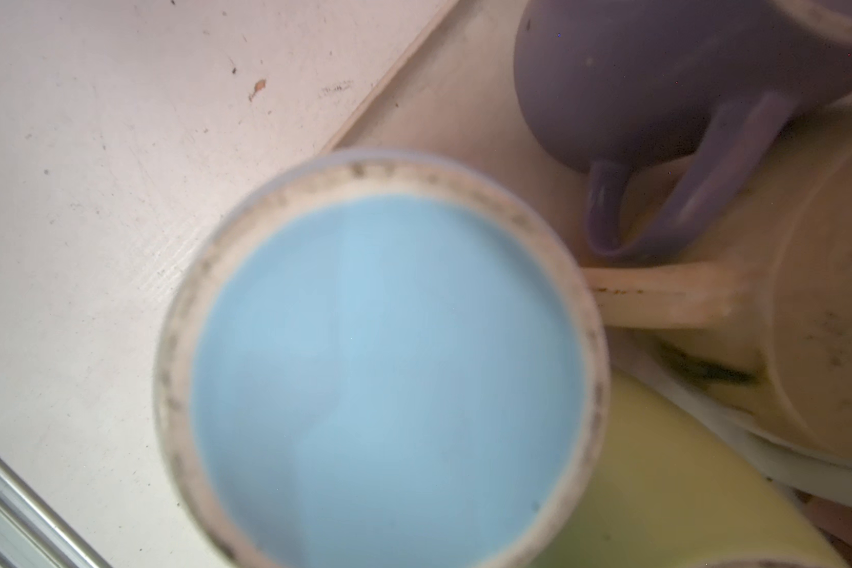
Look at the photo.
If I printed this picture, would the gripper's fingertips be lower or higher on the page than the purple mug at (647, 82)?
lower
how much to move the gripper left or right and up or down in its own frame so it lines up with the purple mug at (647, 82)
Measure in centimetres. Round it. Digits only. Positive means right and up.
[7, 10]
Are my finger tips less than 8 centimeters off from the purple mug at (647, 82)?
no
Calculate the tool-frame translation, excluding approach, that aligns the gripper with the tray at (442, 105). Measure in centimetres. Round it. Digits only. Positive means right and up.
[3, 9]
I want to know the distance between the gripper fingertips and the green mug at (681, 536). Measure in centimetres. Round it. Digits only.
7
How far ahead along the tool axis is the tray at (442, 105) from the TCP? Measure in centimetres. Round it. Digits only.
11
